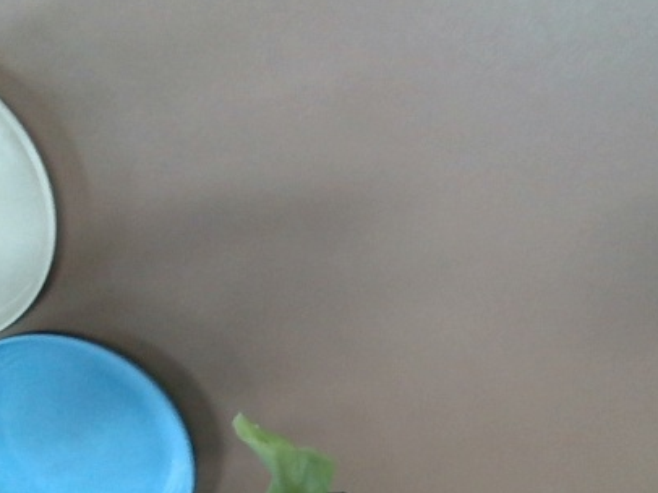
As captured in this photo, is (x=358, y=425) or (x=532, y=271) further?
(x=358, y=425)

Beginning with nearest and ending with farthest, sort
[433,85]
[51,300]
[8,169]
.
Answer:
[433,85] < [8,169] < [51,300]

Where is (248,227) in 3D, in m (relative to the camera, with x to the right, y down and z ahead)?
(-0.053, -0.012, 0.423)

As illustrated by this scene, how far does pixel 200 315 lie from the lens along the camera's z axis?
442 millimetres

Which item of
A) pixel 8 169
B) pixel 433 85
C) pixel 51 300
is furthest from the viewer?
pixel 51 300

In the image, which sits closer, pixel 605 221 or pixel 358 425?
pixel 605 221

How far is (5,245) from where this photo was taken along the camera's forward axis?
43.3 cm

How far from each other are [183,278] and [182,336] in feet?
0.144

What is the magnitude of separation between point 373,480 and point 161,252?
0.751ft

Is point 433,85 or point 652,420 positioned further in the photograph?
point 652,420

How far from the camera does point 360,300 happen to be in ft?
1.404

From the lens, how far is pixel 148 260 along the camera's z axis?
435 millimetres

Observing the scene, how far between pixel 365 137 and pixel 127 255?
0.181 metres

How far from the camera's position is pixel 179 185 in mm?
420

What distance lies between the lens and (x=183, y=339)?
17.64 inches

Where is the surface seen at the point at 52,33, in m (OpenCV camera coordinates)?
(-0.170, -0.131, 0.403)

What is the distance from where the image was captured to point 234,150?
0.411 meters

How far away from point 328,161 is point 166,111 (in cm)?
10.7

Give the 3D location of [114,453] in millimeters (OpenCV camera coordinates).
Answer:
(-163, 157, 471)

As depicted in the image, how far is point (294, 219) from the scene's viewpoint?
1.373 feet

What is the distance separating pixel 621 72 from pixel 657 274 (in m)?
0.132

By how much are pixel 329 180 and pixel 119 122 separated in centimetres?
14.0

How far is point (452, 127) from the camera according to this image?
394 millimetres
